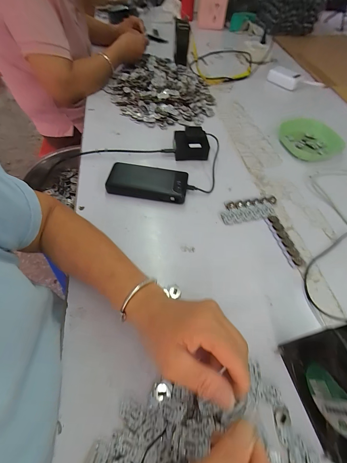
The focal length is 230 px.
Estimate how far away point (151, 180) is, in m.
0.439
